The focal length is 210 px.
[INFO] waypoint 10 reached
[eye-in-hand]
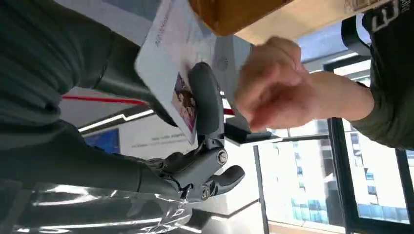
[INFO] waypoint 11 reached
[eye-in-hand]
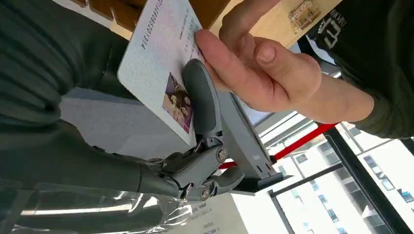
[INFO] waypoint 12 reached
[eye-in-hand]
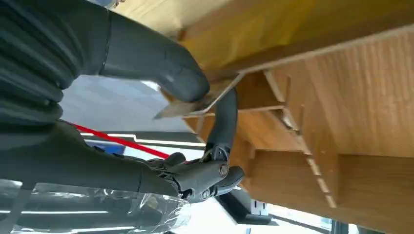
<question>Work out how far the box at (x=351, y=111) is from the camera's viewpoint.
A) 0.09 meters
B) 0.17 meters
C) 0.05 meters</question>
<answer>B)</answer>
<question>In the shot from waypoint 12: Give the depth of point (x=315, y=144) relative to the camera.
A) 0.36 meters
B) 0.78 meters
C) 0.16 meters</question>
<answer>C)</answer>
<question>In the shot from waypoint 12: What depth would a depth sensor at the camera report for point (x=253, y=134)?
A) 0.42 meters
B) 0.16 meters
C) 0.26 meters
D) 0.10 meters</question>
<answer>C)</answer>
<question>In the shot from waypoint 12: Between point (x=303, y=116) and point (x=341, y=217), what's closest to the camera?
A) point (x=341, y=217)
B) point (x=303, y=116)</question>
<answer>B)</answer>
